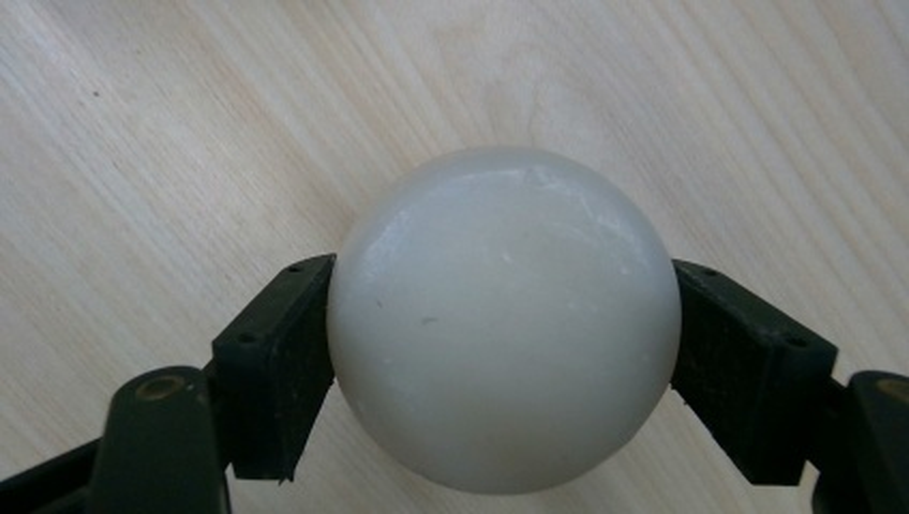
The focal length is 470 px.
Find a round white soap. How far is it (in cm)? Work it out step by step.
Position in the image: (507, 311)
Endpoints: (329, 320), (678, 320)
Size in the image = 678 - 329 = 349 px
Real size: about 6.2 cm
Distance = focal length * real size / size in the image = 470 * 6.2 / 349 = 8.3 cm
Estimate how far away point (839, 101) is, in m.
0.148
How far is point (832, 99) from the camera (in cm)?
14.8
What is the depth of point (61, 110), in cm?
12.9
